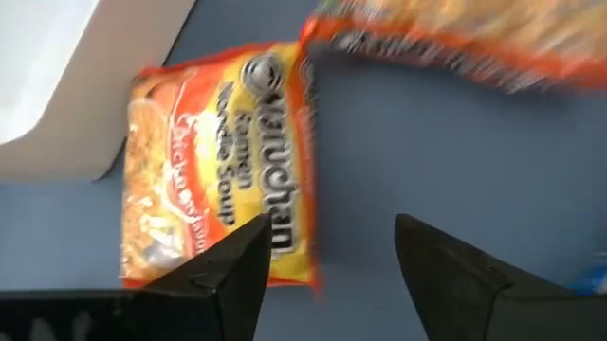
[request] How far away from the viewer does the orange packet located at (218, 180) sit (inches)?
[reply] 5.6
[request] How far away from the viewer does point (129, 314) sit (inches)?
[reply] 1.4
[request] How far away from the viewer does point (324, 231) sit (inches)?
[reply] 6.3
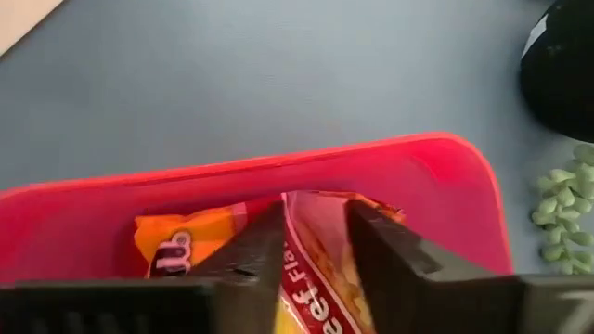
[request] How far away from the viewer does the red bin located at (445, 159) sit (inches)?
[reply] 3.6
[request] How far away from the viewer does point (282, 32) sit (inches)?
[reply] 5.6
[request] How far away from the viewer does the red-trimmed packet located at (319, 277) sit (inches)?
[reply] 3.6
